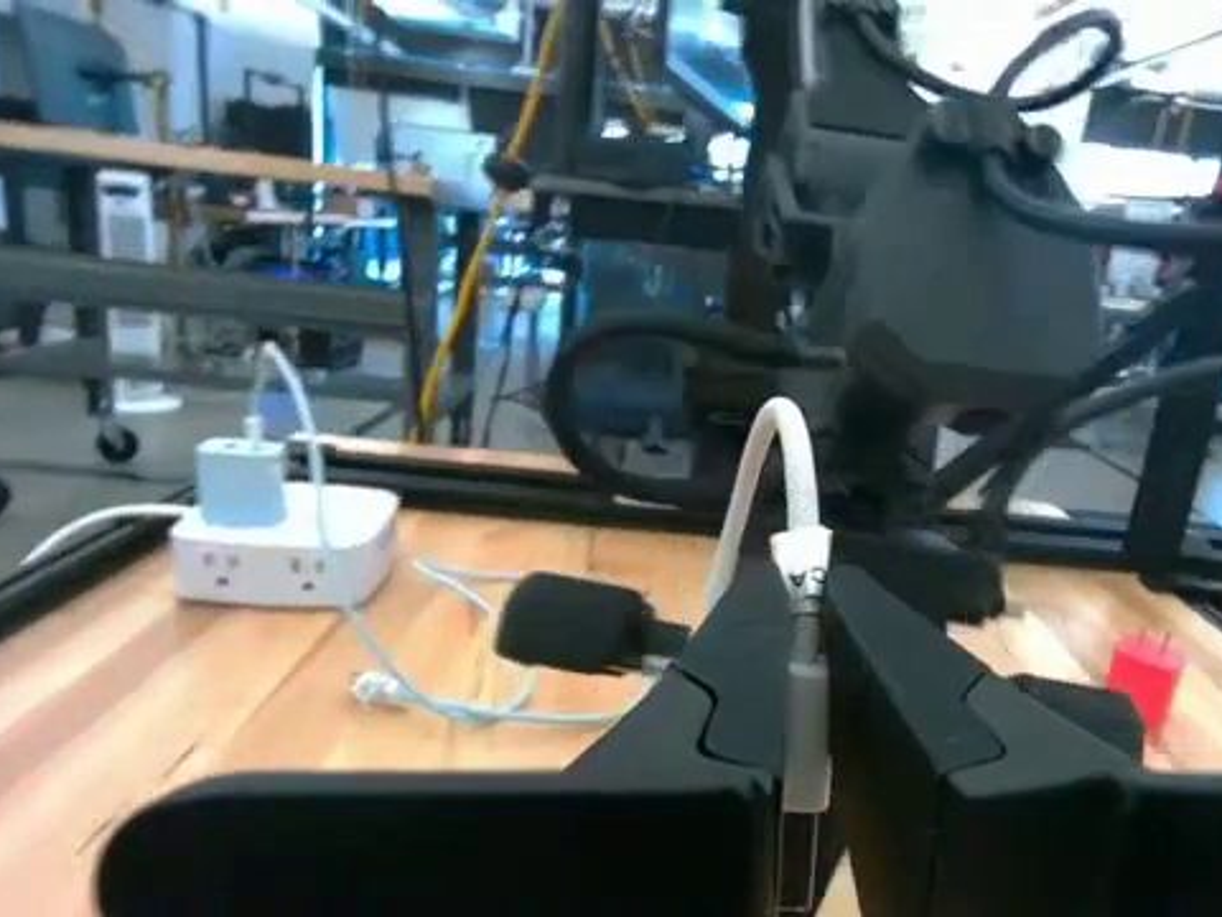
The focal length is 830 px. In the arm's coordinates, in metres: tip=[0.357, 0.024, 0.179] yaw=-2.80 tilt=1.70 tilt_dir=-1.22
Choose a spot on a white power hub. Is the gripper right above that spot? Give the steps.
White power hub: at (245, 564)
Where the gripper would land: below the picture
Offset right in the picture: about -0.260 m
Offset up in the picture: about 0.317 m
Picture right, in the arm's axes = (cos(yaw), sin(yaw)) = (cos(-2.80), sin(-2.80)) = (-0.942, -0.335)
Picture up, in the arm's axes = (-sin(yaw), cos(yaw)) = (0.335, -0.942)
Move = offset right * picture right + offset up * picture up = -0.260 * (-0.942, -0.335) + 0.317 * (0.335, -0.942) = (0.351, -0.212) m
Goal = tip + move = (0.357, 0.024) + (0.351, -0.212) = (0.708, -0.188) m
Distance to move = sqrt(0.351^2 + (-0.212)^2) = 0.410 m
Lined up (within 0.02 m)? 0.410 >= 0.02, so no
